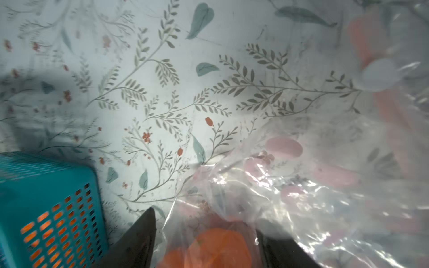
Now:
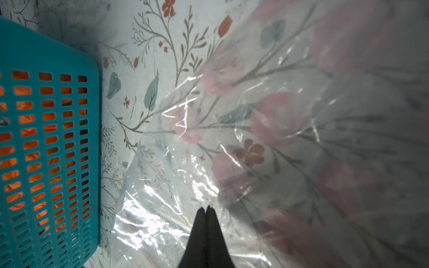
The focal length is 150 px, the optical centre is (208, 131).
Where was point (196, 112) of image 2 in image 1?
[174, 189]
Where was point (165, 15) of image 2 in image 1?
[145, 141]
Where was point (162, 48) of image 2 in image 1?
[146, 157]
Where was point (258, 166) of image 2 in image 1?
[210, 211]
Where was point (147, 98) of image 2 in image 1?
[141, 182]
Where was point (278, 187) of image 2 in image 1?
[220, 218]
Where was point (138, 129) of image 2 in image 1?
[137, 201]
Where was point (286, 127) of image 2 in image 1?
[216, 193]
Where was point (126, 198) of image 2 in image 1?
hidden
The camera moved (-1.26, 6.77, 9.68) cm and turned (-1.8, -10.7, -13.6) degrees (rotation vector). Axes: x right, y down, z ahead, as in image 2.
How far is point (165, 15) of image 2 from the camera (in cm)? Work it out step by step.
Same point in image 1: (145, 141)
Lens distortion: small, but non-square pixels can throw off triangulation
Depth ≈ 10.7 cm
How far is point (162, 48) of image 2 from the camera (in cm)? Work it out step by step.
Same point in image 1: (146, 157)
Lens distortion: small, but non-square pixels can throw off triangulation
Depth ≈ 11.3 cm
